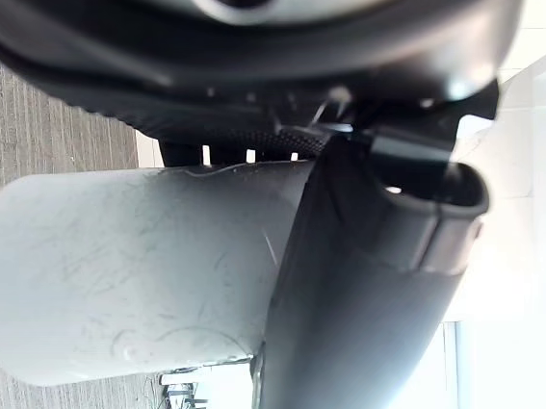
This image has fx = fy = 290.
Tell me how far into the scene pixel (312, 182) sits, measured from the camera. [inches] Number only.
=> 2.5
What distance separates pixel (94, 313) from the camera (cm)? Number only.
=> 8.6
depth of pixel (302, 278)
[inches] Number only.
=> 2.6
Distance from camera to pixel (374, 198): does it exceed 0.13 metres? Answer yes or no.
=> no
